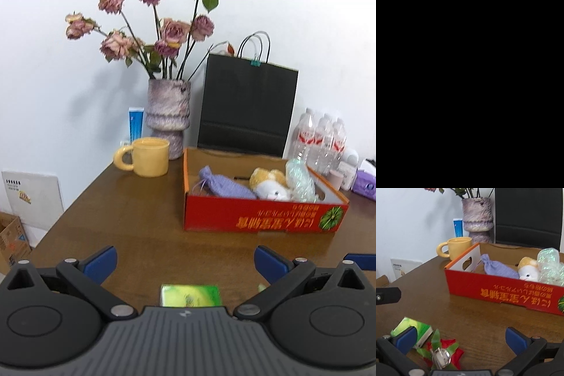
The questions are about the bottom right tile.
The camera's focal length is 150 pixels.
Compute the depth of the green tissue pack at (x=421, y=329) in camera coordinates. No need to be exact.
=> 10 in
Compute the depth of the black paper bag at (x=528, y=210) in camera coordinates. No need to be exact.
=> 18 in
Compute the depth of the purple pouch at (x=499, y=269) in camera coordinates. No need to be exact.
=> 17 in
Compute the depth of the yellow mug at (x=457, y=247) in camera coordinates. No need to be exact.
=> 21 in
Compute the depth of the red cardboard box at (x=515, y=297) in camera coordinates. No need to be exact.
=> 12 in
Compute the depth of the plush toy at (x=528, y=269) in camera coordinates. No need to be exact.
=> 14 in
